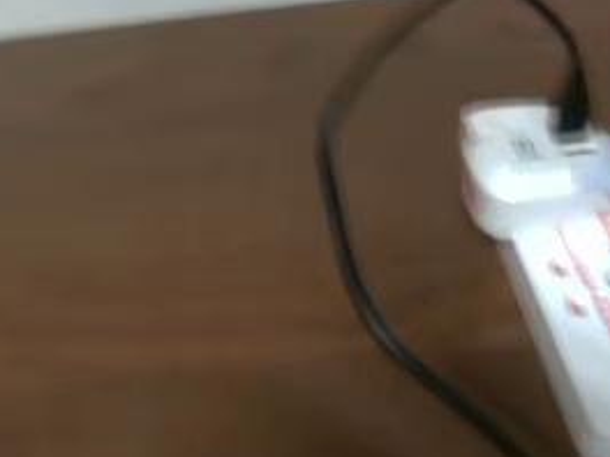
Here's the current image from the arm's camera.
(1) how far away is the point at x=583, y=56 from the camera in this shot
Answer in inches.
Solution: About 19.6 inches
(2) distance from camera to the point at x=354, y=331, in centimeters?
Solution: About 34.3 centimeters
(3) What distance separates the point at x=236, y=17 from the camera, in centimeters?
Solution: About 56.3 centimeters
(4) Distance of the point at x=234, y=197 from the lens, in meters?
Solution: About 0.415 meters
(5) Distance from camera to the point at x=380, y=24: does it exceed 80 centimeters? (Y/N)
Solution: N
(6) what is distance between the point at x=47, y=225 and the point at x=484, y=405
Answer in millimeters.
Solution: About 251 millimeters
